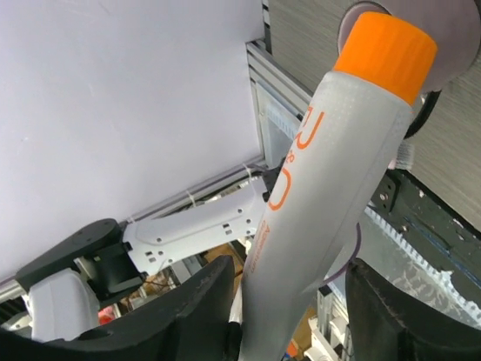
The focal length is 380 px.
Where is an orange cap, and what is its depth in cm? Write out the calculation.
Position in the image: (388, 52)
Endpoints: (349, 36), (428, 72)
Apparent size = √((428 - 349)² + (72 - 36)²) = 87 px
Physical size ≈ 2.6 cm
Distance = focal length × physical size / apparent size = 380 × 2.6 / 87 = 11.4 cm
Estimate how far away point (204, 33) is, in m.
0.641
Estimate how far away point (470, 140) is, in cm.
36.6
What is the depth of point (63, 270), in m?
0.436
